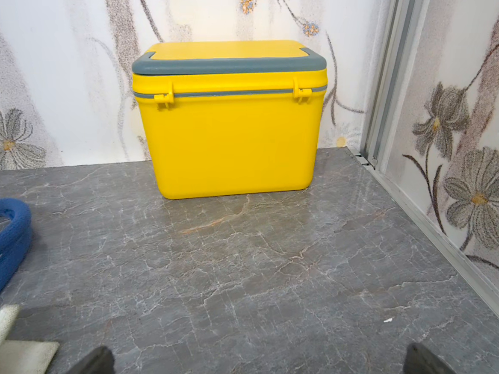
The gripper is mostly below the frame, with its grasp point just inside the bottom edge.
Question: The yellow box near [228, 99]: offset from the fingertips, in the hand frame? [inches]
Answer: 1.2 inches to the left, 1.5 inches up and 10.4 inches forward

